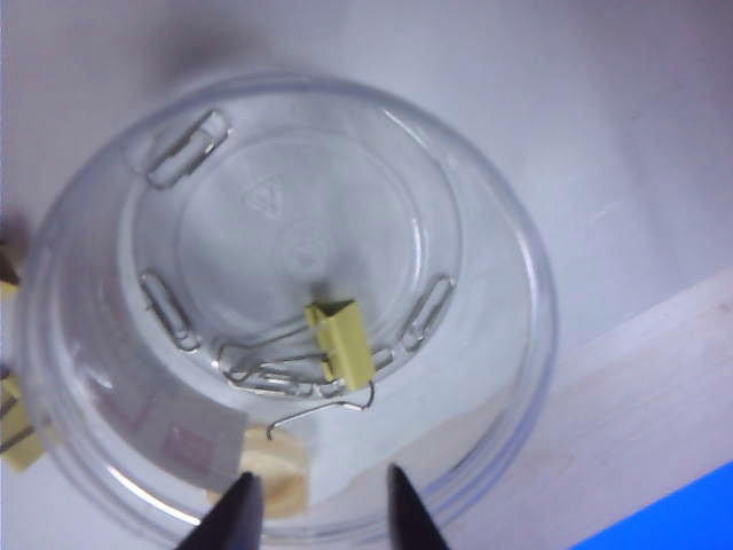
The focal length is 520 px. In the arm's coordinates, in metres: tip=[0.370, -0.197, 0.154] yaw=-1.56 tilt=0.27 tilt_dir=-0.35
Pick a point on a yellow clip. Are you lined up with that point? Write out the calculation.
Yellow clip: at (337, 323)
Where the gripper would land: (325, 352)
Gap right in the image ≈ 0.003 m
Gap up in the image ≈ 0.009 m
Image right, in the arm's axes = (cos(yaw), sin(yaw)) = (cos(-1.56), sin(-1.56)) = (0.011, -1.000)
Image up, in the arm's axes = (-sin(yaw), cos(yaw)) = (1.000, 0.011)
Move = gap right × image right + gap up × image up = 0.003 × (0.011, -1.000) + 0.009 × (1.000, 0.011) = (0.009, -0.003) m
New position = tip + move = (0.370, -0.197) + (0.009, -0.003) = (0.379, -0.200) m
Distance to move = √(0.009² + (-0.003)²) = 0.009 m
Lined up (within 0.02 m)? 0.009 < 0.02, so yes
